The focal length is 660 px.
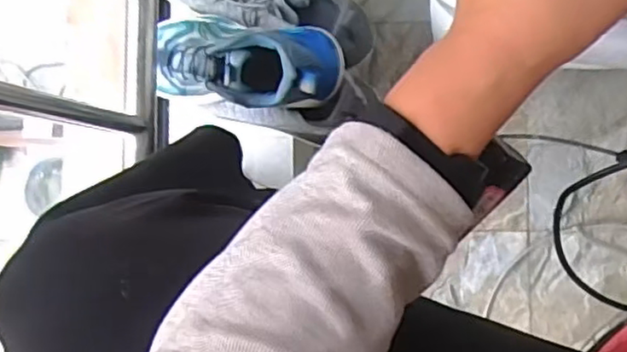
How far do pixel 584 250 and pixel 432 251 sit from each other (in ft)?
2.222

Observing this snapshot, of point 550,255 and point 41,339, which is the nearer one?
point 41,339

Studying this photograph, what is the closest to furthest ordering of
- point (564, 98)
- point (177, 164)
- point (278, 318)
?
point (278, 318) → point (177, 164) → point (564, 98)

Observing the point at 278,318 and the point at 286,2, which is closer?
the point at 278,318

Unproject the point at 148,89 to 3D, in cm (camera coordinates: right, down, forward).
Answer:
(-16.0, -8.4, 65.0)

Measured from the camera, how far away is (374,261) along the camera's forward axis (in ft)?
0.882

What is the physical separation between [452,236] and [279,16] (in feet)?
1.804

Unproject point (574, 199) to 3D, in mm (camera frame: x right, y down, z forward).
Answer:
(358, 32, 881)

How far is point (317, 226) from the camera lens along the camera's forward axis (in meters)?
0.272

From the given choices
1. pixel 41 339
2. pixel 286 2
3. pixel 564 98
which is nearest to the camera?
pixel 41 339

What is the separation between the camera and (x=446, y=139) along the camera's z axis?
0.890ft

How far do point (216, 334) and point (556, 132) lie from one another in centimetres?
73.2

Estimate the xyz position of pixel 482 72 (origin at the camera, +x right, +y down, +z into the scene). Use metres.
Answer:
(0.071, -0.044, 0.272)

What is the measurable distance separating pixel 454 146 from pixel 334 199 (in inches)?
2.17

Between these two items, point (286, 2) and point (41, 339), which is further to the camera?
point (286, 2)

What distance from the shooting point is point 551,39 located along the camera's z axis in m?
0.272

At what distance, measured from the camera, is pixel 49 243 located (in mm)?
365

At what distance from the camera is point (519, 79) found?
27.3cm

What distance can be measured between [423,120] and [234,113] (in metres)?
0.549

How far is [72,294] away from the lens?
1.161ft

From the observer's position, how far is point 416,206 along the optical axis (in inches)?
10.63

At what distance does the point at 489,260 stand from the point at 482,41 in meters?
0.676

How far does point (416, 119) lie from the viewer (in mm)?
273
